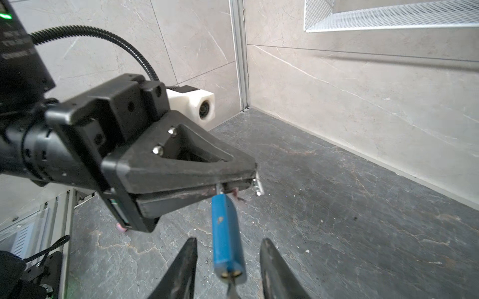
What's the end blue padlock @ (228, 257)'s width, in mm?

14 mm

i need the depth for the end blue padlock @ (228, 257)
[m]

0.076 m

